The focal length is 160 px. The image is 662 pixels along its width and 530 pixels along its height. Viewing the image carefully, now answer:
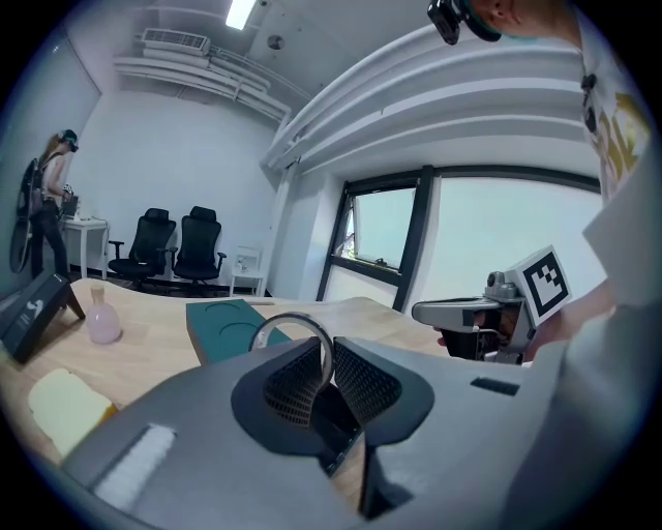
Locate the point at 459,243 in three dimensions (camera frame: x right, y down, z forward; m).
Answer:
(0.893, -0.126, 0.891)

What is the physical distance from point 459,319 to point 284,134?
6.122 ft

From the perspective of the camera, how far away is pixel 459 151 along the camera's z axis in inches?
27.64

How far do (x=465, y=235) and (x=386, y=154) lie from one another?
829 millimetres

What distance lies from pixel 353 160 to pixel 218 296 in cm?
233.5

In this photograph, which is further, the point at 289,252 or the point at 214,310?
the point at 289,252

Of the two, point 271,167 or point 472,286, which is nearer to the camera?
point 472,286

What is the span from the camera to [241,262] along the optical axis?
1858mm

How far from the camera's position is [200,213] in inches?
64.12

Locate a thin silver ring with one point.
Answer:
(275,321)

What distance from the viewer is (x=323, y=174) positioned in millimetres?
1634

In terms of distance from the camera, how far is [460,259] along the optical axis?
0.880 meters

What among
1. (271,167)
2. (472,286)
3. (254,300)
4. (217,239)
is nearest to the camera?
(254,300)

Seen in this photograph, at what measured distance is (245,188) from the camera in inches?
79.73

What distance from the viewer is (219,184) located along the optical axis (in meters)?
1.776

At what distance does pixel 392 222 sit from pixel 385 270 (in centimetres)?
53.9

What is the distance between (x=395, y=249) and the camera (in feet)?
4.837

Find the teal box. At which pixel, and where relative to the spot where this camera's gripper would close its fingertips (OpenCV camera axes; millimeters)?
(221,323), offset (-221, 68, 151)

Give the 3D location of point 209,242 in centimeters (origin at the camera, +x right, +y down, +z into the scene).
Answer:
(-158.5, -25.5, 175.1)
